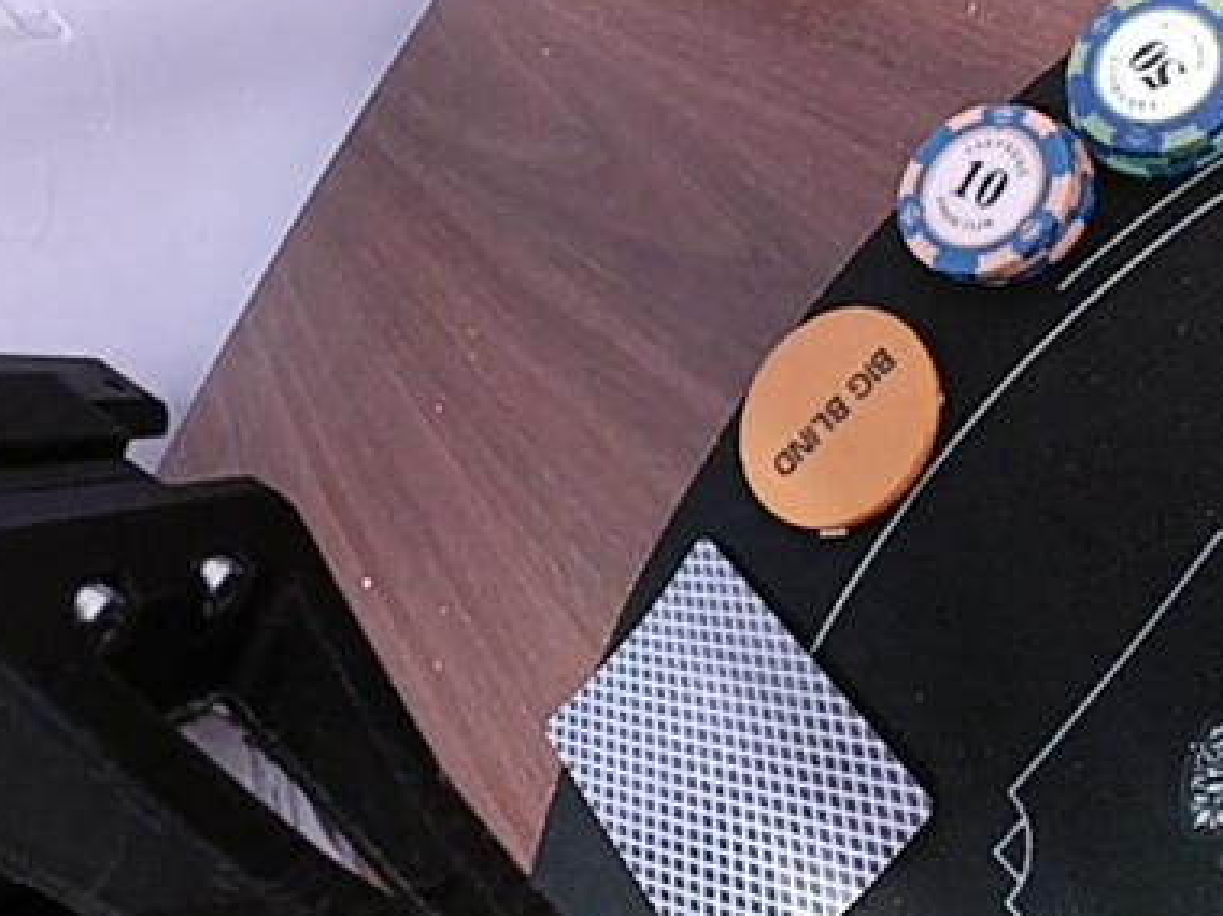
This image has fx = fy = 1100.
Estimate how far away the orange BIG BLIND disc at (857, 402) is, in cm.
23.5
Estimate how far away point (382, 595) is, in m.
0.335
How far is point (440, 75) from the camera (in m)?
0.413
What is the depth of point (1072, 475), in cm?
18.6
